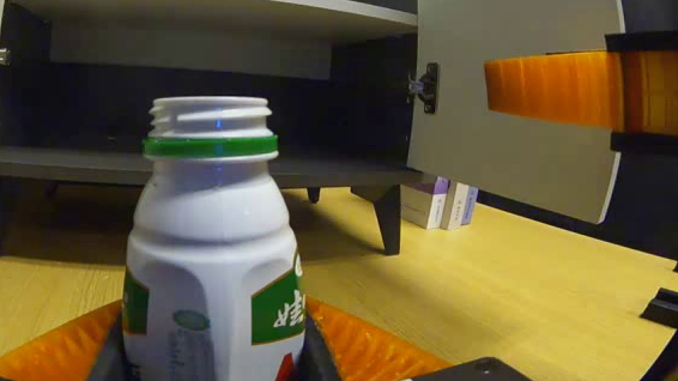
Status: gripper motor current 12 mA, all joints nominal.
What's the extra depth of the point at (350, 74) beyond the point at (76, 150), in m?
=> 0.241 m behind.
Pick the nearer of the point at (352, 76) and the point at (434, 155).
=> Looks like the point at (434, 155).
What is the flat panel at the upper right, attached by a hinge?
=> An open cabinet door.
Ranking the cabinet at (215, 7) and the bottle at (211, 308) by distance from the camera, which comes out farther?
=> Probably the cabinet.
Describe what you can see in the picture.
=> A white plastic bottle without a cap is close to the camera between orange gripper fingers, with an open cabinet behind it on a light wood-look surface.
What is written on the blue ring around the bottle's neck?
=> The ring is green, with no visible writing.
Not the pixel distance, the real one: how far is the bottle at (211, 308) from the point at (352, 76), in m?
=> Approximately 0.554 m.
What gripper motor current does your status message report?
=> The gripper motor current is reported as 12 mA.
